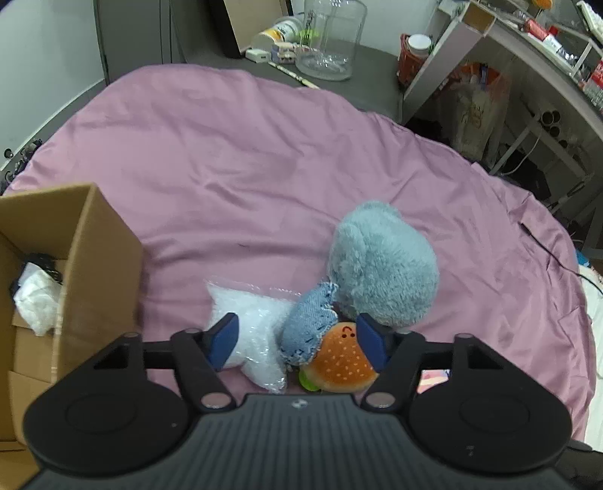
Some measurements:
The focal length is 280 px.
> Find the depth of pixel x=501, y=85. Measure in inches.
Approx. 17.8in
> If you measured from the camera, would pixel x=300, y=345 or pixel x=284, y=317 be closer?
Pixel x=300, y=345
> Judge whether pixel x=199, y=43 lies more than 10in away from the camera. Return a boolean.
True
